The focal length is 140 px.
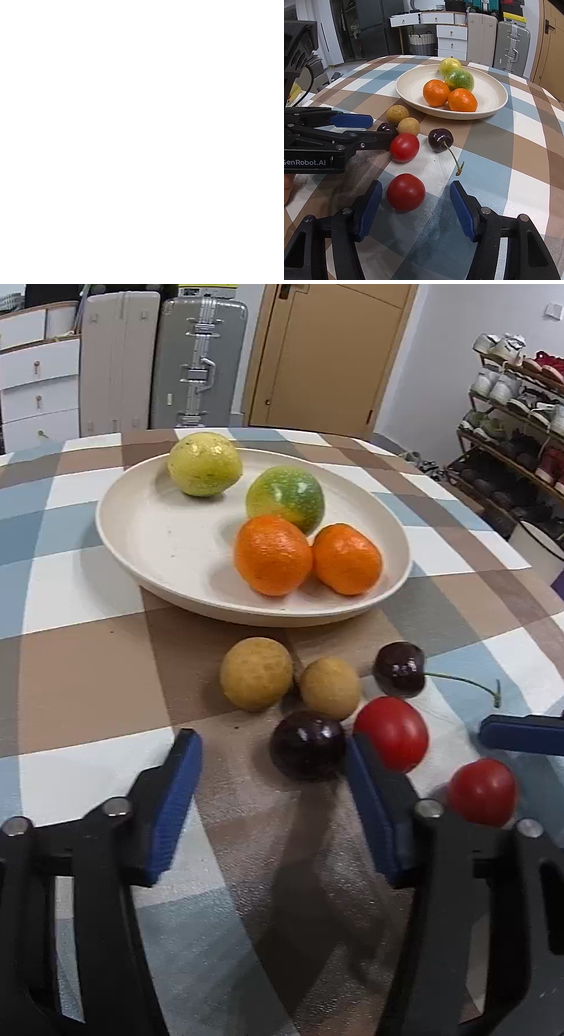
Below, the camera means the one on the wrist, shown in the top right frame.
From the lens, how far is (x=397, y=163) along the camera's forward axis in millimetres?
161

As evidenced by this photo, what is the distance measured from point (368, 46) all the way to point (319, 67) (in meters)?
1.111

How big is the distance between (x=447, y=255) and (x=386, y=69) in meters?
0.478

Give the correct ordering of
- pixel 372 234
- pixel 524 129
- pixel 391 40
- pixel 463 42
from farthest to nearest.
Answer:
1. pixel 391 40
2. pixel 463 42
3. pixel 524 129
4. pixel 372 234

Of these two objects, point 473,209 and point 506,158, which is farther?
point 506,158

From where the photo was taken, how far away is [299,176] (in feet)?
0.476

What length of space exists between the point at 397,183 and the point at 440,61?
1.463 ft

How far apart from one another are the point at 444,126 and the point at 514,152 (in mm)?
110

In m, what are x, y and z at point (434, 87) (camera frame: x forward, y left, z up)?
(0.206, -0.017, 0.082)

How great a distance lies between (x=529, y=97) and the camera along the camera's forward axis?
10.92 inches

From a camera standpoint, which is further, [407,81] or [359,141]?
[407,81]

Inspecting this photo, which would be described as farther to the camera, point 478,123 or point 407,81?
point 407,81

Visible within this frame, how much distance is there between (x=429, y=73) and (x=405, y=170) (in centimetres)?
24.8

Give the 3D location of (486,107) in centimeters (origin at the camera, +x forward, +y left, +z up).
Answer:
(22.8, -11.3, 5.9)

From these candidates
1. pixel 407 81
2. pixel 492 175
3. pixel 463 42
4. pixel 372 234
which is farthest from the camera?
pixel 463 42

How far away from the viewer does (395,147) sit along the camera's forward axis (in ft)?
0.465

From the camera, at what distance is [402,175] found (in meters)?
0.121

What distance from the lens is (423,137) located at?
187 mm

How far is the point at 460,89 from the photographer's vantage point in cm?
19.5

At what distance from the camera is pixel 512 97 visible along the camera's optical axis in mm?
264

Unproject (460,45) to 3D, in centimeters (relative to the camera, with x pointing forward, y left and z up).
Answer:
(141.2, -46.7, 118.4)

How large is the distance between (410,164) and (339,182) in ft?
0.304

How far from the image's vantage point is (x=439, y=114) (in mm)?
188
